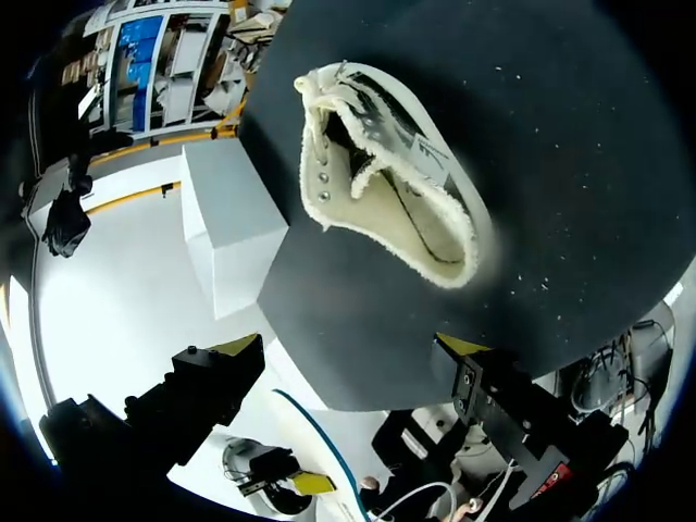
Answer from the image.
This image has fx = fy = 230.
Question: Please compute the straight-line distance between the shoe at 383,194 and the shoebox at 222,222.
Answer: Approximately 26.6 cm

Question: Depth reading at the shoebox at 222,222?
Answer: Approximately 32.8 cm

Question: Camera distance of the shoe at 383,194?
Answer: Approximately 20.6 cm

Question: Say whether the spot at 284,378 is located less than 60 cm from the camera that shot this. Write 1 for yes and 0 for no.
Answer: 0

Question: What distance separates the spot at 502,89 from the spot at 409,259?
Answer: Approximately 17.5 cm

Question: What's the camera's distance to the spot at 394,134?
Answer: Approximately 14.3 cm

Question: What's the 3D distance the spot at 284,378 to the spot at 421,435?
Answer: Approximately 115.2 cm

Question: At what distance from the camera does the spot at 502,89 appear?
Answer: Approximately 12.0 cm

